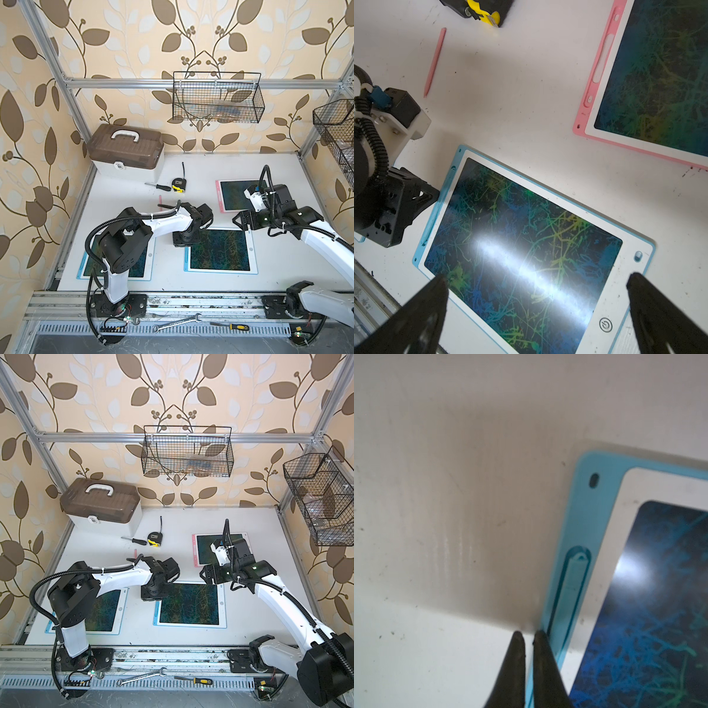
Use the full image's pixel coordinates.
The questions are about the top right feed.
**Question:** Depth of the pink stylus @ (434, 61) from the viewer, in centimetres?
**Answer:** 34.5

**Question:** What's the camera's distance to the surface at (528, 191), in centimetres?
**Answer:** 25.6

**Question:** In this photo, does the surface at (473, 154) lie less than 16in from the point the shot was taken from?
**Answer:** yes

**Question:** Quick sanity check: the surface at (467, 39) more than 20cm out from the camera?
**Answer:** yes

